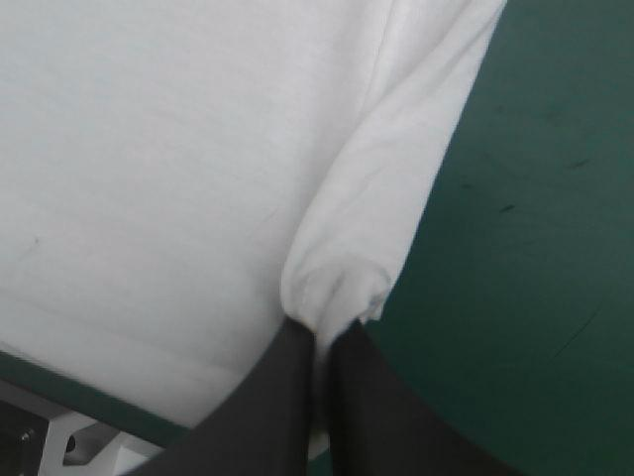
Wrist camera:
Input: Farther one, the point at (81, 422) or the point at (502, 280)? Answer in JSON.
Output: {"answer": "point at (81, 422)"}
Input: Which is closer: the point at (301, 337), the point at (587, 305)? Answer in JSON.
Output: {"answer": "point at (301, 337)"}
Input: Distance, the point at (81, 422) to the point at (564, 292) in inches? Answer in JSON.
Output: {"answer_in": 10.1}
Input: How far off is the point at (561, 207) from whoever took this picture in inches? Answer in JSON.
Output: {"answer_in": 7.9}
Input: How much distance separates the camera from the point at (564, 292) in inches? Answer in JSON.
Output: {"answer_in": 8.2}
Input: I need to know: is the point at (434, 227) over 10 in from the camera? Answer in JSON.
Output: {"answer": false}
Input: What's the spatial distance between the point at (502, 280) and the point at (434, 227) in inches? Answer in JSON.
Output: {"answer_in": 1.4}
